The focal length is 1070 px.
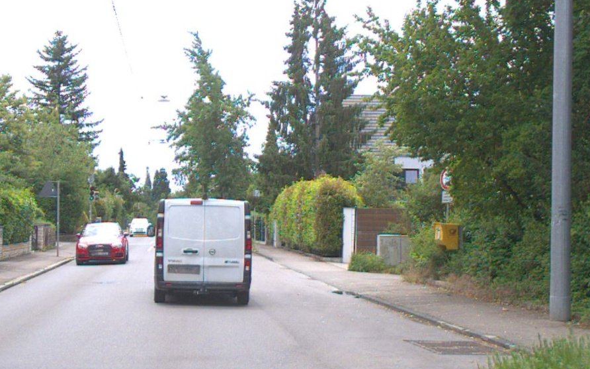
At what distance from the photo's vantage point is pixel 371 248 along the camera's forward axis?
139 feet

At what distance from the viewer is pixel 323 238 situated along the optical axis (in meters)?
42.4

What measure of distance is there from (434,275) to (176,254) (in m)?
8.82

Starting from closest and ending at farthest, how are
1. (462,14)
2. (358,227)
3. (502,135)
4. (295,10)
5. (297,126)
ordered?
(502,135) < (462,14) < (358,227) < (297,126) < (295,10)

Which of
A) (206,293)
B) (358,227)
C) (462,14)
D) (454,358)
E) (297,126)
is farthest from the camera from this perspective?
(297,126)

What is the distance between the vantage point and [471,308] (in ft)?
64.3

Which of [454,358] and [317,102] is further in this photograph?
[317,102]

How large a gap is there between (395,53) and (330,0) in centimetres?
4217

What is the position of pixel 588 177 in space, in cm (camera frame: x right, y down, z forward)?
(487, -11, 1833)

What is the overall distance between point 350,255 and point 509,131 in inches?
829

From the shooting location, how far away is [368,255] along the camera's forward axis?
35.8 meters

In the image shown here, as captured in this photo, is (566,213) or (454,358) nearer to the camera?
(454,358)

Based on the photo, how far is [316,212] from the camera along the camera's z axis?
43.0m

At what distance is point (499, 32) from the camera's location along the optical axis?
2463 cm

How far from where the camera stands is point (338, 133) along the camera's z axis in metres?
64.4

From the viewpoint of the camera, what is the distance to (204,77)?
58.4m

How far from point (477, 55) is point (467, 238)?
6.03 metres

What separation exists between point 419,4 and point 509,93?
10.4 ft

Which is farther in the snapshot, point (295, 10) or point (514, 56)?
point (295, 10)

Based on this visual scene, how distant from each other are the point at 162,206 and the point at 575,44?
25.8 ft

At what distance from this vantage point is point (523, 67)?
75.6 feet

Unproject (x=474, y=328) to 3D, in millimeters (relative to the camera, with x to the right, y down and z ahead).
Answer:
(2638, 2026, 15985)

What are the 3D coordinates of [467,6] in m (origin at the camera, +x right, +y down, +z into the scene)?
(3.73, -3.66, 23.70)
